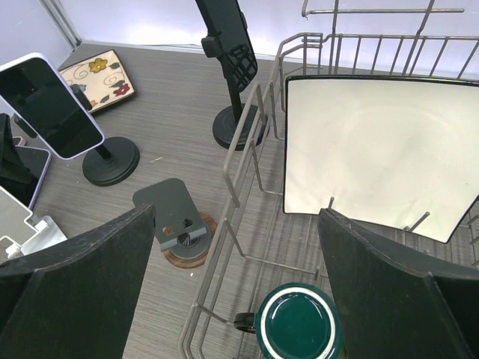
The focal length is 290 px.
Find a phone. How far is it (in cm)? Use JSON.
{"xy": [37, 93], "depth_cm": 37.6}
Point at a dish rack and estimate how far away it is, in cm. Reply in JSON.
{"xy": [265, 248], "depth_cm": 44.3}
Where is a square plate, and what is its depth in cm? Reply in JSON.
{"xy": [383, 145], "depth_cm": 30.2}
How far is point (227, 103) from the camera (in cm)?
62.3
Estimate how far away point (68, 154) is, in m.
0.446
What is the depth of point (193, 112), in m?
0.621
